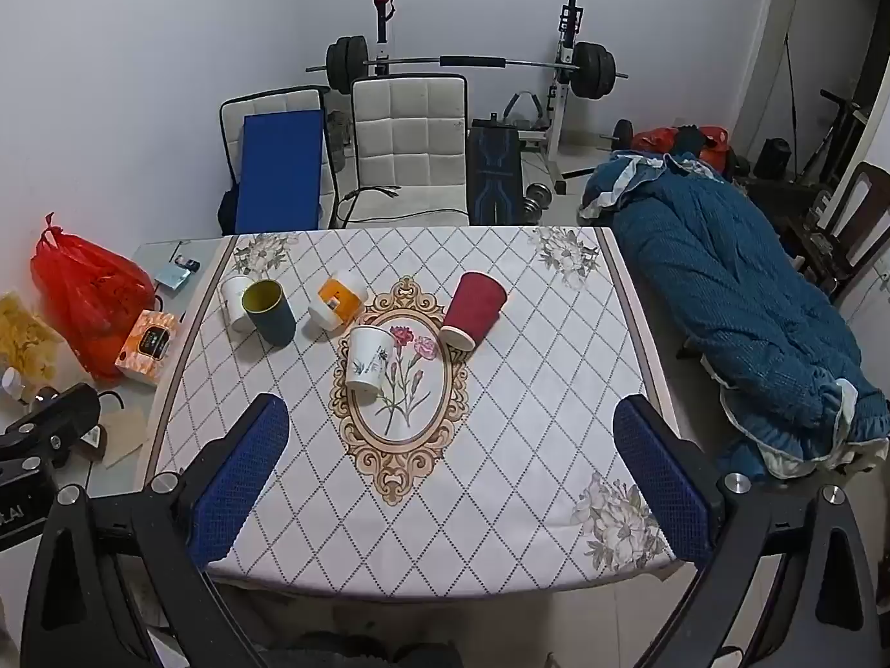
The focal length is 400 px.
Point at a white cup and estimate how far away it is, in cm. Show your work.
Pixel: (372, 345)
Edge pixels: (347, 360), (387, 365)
Size in the image = sqrt((387 - 347)^2 + (365 - 360)^2) = 40 px
True size: about 5.9 cm
Distance from the camera = focal length * true size / size in the image = 400 * 5.9 / 40 = 59.0 cm
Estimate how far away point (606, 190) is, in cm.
173.2
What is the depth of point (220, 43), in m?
1.074
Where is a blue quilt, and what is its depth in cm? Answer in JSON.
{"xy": [781, 351], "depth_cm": 92.9}
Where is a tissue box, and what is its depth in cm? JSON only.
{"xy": [143, 356], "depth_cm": 55.7}
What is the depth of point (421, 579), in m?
0.412
